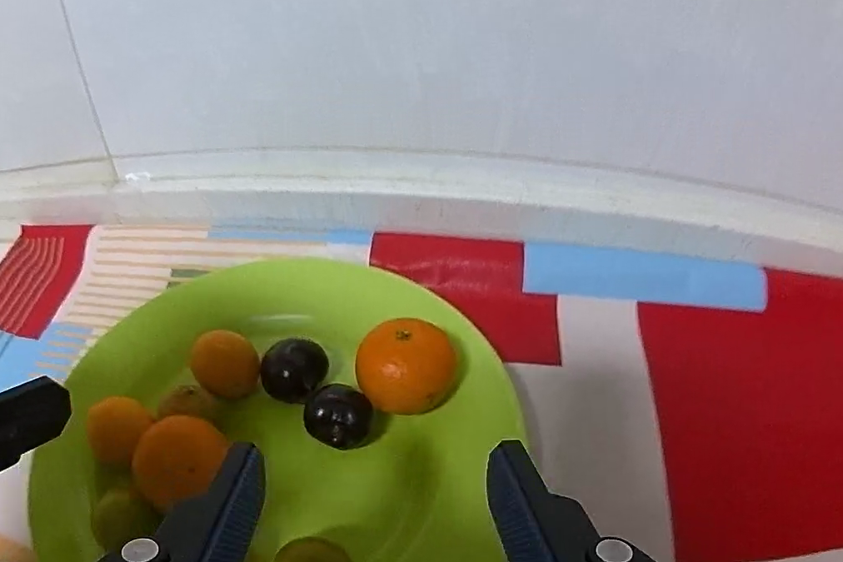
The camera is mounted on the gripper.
Input: Measure the orange fruit seen at [407, 359] to the lime-green oval plate seen at [402, 502], straight line. Report lengths in centimetres. Reply in plain English.
Output: Roughly 5.7 cm.
Input: Any idea how wide the orange fruit seen at [407, 359] is? Report lengths in centimetres. Reply in plain English.
Output: Probably around 4.1 cm.
Input: How much distance separates the camera from the lime-green oval plate? Report lengths in centimetres. Reply in plain English.
Output: 19.1 cm, roughly.
